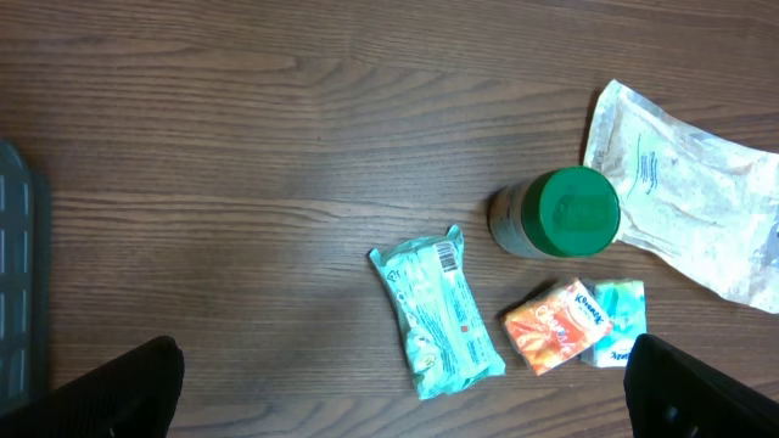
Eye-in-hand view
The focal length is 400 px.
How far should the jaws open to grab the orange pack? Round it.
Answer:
It measures about 8 cm.
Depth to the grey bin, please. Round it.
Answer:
Roughly 25 cm from the viewpoint.
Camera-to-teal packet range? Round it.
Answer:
That's 32 cm.
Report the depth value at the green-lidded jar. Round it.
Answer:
The camera is 28 cm from the green-lidded jar.
